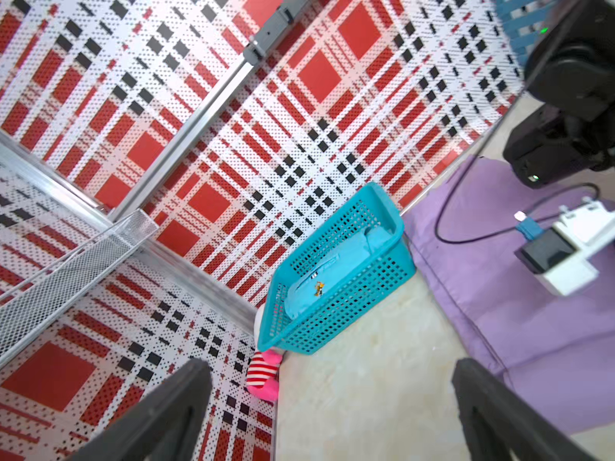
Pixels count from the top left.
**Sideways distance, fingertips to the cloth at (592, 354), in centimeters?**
24.1 cm to the right.

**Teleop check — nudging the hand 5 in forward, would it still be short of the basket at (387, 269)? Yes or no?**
yes

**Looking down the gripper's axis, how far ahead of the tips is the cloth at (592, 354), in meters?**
Something like 0.099 m.

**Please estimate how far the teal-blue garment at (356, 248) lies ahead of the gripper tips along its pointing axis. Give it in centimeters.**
That'd be 36.7 cm.

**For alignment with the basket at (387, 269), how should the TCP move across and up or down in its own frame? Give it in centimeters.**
Go 10.2 cm to the right and 17.2 cm down.

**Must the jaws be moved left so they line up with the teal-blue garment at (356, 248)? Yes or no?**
no

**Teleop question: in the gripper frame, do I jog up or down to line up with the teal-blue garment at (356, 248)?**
Move the gripper down.

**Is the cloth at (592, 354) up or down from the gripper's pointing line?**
For pointing at the cloth at (592, 354), the required vertical shift in the gripper's frame is down.

